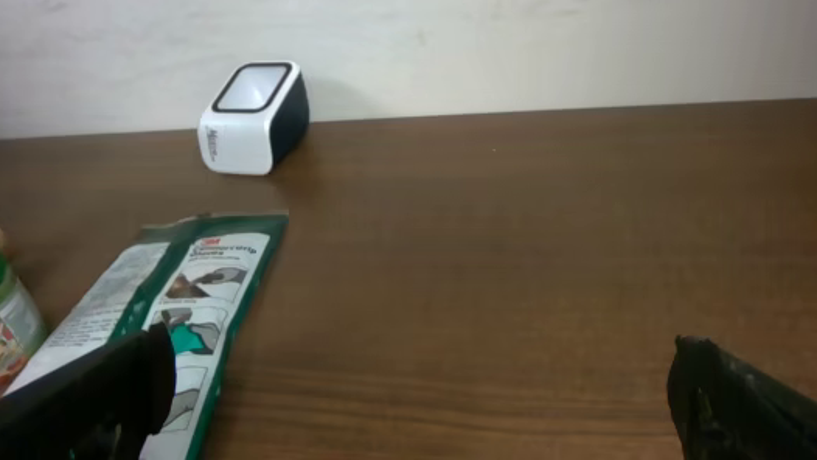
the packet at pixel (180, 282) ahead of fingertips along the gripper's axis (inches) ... 9.0
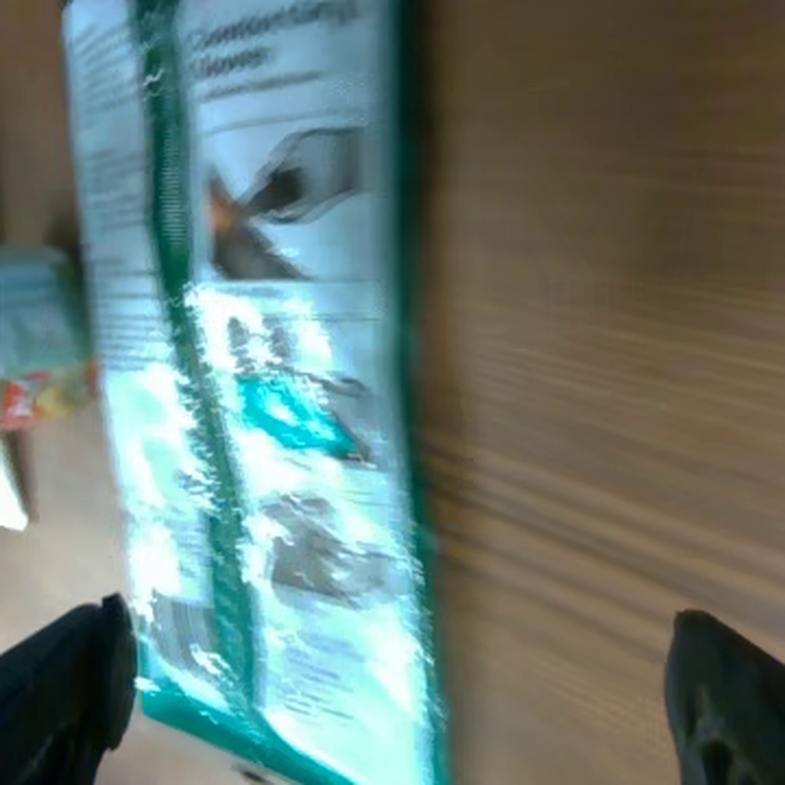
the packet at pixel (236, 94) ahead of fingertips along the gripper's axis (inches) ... 4.9
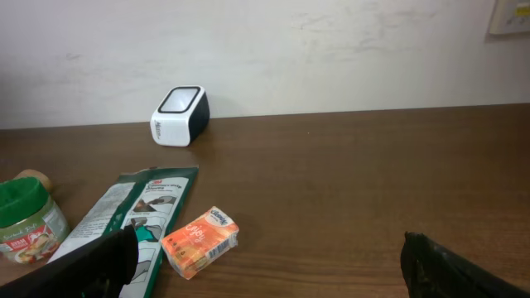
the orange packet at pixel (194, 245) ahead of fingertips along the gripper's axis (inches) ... 5.6
